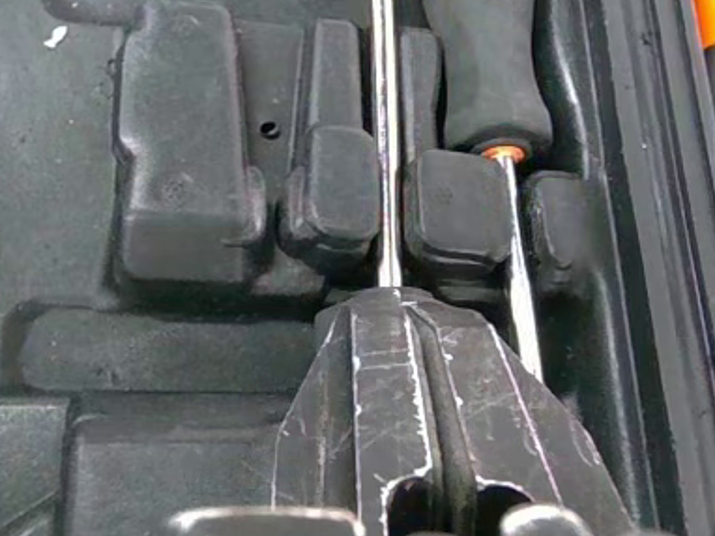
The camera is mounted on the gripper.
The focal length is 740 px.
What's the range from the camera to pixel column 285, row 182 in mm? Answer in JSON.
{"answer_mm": 122}
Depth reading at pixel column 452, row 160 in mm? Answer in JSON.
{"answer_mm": 127}
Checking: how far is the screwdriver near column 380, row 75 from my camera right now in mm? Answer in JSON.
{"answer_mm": 134}
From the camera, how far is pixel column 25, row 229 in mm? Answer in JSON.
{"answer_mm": 122}
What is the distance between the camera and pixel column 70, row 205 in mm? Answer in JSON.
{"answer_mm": 125}
